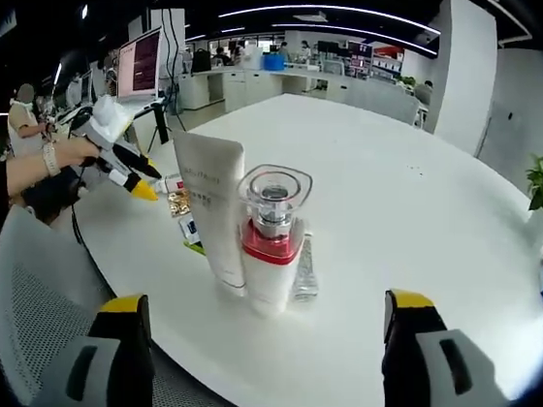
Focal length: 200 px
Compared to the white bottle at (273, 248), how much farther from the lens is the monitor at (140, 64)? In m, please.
0.312 m.
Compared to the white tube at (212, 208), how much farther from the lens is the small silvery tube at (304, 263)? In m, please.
0.095 m.
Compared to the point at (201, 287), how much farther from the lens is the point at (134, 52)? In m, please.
0.200 m.
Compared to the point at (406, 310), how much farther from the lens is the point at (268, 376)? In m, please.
0.077 m.
